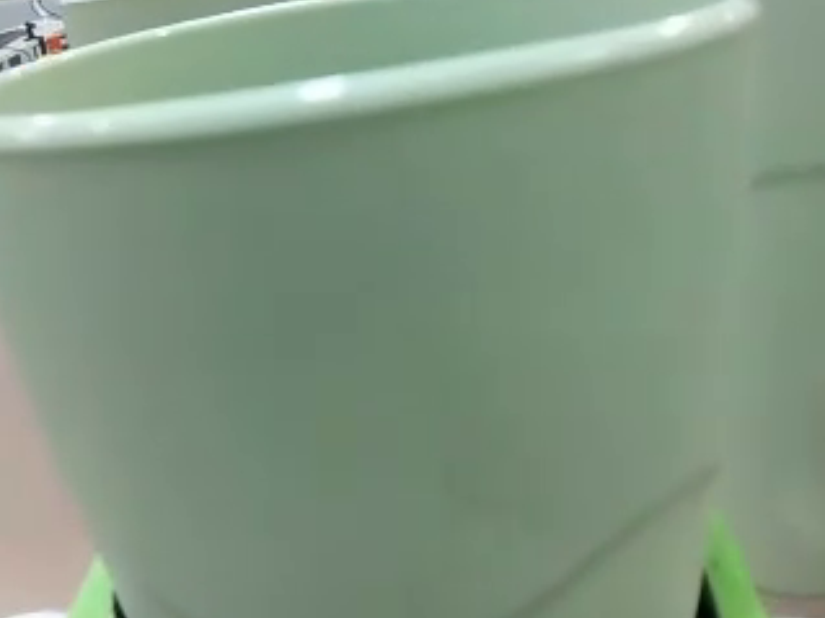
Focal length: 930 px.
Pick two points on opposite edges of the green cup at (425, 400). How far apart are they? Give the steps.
Actual span ≈ 5.9 cm
Opposite edges: (34, 403), (725, 398)
Span in the image = √((725 - 34)² + (403 - 398)²) = 691 px
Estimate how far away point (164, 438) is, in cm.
6.6
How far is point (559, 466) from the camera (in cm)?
6.6
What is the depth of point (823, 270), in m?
0.172
